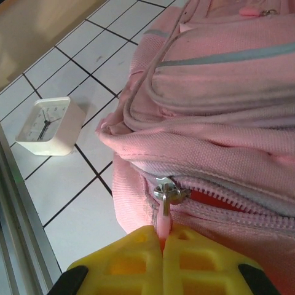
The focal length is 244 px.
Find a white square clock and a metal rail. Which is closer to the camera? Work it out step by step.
White square clock: pixel (48, 126), depth ≈ 37.6 cm
Metal rail: pixel (2, 246), depth ≈ 32.7 cm
Depths: 32.7 < 37.6
Answer: metal rail
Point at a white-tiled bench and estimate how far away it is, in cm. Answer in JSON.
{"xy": [75, 184], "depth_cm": 33.3}
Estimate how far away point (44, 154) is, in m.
0.38
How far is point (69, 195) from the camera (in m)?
0.33
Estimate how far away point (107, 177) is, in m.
0.32
